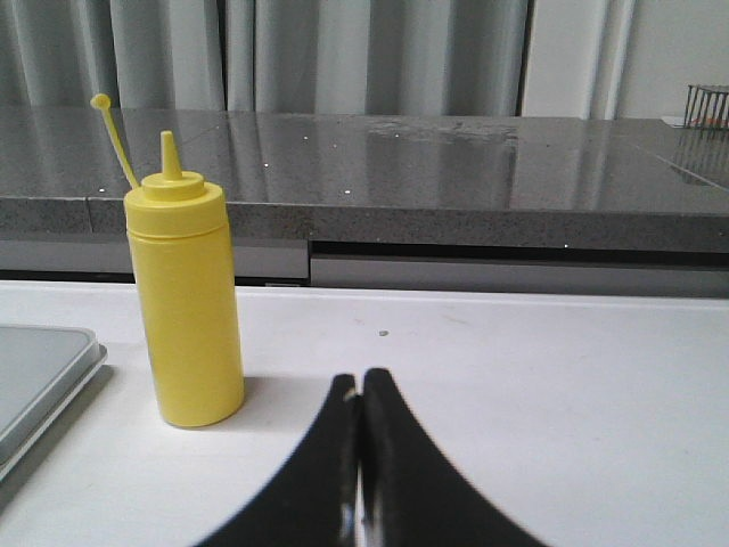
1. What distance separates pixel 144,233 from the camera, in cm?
34
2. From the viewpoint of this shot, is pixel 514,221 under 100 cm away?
yes
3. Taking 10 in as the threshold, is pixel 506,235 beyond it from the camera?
yes
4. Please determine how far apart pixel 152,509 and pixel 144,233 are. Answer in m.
0.16
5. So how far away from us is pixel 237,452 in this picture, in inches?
15
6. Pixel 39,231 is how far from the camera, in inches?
23
